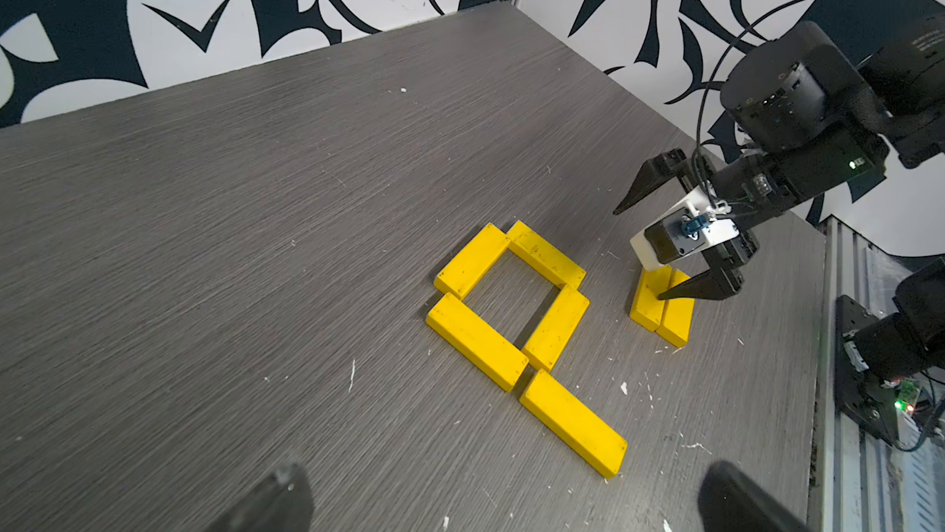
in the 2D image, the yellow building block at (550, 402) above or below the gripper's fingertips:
above
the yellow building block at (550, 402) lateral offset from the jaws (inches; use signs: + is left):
-1.7
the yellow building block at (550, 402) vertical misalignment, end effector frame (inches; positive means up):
-6.3
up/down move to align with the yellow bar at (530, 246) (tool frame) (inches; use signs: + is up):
-3.7
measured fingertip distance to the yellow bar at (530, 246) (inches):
13.2
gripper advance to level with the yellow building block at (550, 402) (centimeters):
18.3
